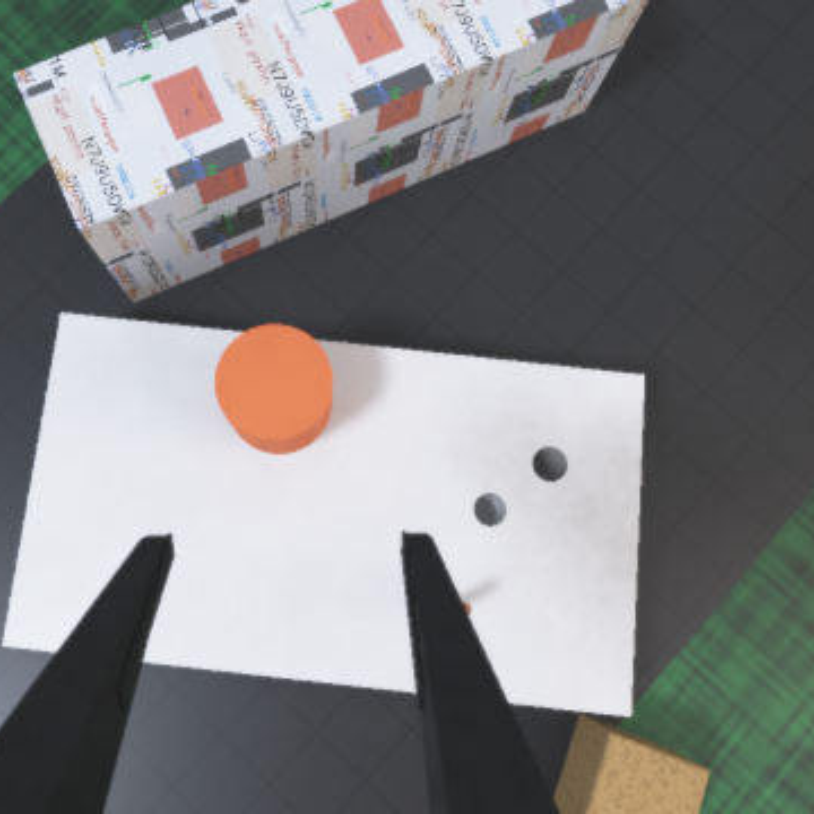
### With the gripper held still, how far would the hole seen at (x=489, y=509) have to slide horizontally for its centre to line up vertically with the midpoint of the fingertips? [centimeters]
5.9

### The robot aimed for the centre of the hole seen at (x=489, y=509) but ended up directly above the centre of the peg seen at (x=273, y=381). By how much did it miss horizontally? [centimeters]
7.5

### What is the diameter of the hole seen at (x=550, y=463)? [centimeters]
1.1

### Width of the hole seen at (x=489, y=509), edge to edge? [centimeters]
1.1

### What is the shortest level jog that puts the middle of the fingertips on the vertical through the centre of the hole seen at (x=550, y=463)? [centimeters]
8.2

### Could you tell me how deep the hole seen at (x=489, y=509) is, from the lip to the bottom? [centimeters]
1.6

